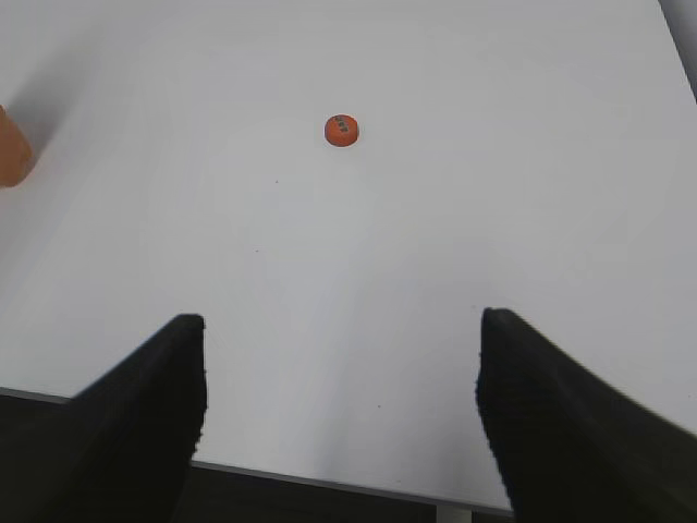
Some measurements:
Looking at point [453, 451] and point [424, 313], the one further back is point [424, 313].
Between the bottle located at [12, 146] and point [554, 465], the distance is 46.9 centimetres.
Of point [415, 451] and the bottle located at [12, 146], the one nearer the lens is point [415, 451].
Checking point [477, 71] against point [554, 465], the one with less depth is point [554, 465].
